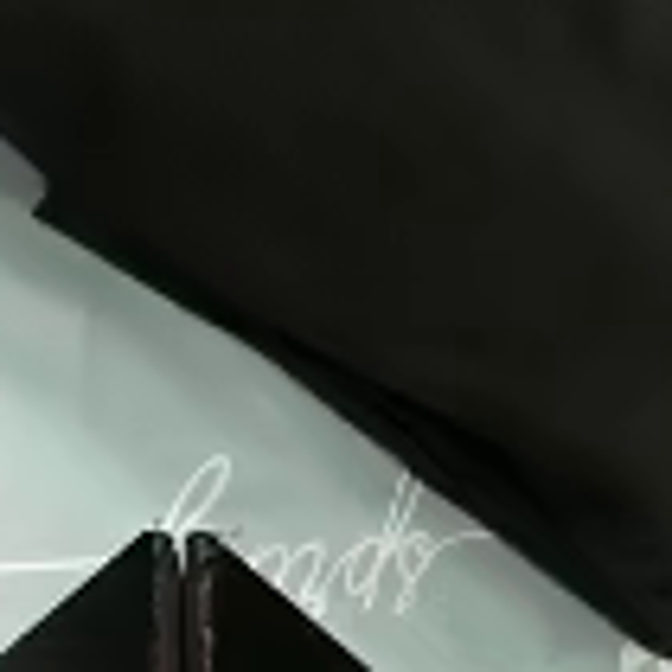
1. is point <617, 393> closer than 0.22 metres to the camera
no
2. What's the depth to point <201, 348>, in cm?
Roughly 34.5 centimetres from the viewpoint.
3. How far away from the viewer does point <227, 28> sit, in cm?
32.6 centimetres from the camera.
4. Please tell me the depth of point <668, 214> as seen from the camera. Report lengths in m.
About 0.416 metres.
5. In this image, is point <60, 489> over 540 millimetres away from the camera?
no
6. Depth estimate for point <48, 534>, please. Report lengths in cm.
31.8 centimetres.
